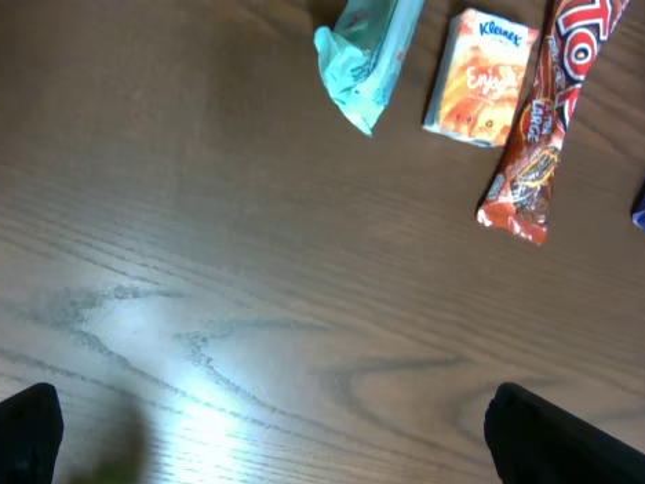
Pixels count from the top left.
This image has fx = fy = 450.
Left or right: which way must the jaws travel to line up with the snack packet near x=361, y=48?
Right!
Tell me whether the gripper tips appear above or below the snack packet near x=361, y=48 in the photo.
Below.
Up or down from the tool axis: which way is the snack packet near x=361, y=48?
Up.
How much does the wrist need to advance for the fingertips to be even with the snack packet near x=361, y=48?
About 210 mm.
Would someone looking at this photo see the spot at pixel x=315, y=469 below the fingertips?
Yes.
